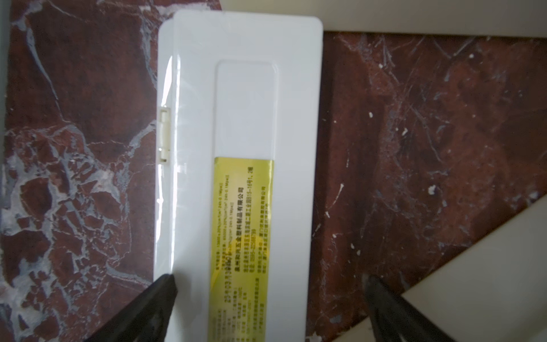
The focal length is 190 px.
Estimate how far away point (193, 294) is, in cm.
9.7
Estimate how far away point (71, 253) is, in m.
0.129
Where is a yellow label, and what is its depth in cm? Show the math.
Location: (242, 188)
Edge pixels: (211, 249), (269, 252)
Size in the image = √((269 − 211)² + (252 − 249)²) = 58 px
Actual size ≈ 2.9 cm
Depth = focal length × actual size / size in the image = 190 × 2.9 / 58 = 9.5 cm
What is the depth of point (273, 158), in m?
0.096
